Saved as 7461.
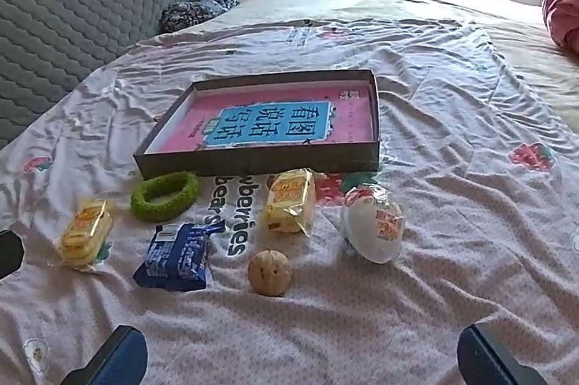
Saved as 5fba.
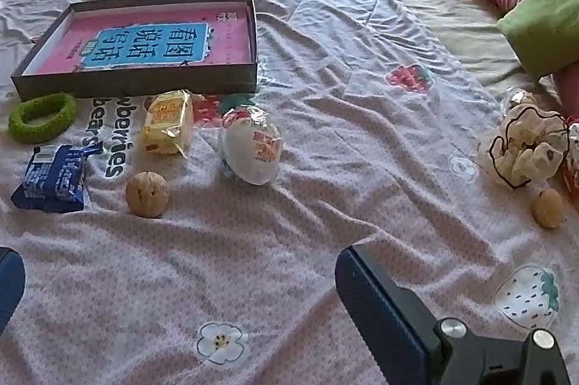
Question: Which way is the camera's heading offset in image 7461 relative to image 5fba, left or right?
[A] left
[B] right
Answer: [A]

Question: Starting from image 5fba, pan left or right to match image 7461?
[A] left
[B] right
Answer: [A]

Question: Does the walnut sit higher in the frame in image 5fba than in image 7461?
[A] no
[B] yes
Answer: [B]

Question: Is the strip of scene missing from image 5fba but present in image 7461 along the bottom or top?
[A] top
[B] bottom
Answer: [A]

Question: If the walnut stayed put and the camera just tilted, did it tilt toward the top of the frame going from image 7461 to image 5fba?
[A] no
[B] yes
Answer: [A]

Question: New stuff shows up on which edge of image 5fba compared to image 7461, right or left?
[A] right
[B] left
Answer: [A]

